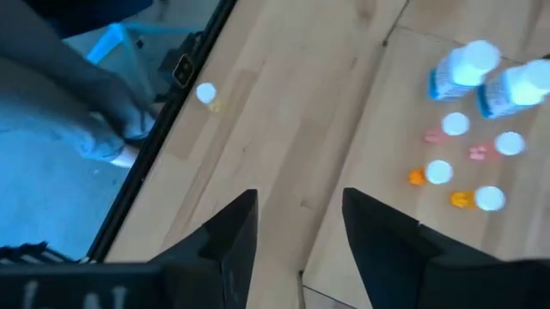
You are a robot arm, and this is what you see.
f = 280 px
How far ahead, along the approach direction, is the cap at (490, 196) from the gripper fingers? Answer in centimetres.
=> Approx. 17.5 cm.
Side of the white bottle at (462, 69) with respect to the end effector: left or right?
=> Right.
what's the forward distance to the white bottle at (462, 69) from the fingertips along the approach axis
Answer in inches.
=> Approx. 9.6 in.
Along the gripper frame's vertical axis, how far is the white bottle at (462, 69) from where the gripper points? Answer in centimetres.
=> 3.5 cm up.
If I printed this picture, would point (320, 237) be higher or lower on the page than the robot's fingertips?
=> Lower.
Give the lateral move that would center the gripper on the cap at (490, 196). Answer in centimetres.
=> 23.1 cm right.
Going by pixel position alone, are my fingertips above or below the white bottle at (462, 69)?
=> Below.
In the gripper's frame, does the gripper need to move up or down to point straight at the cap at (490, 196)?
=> Down.
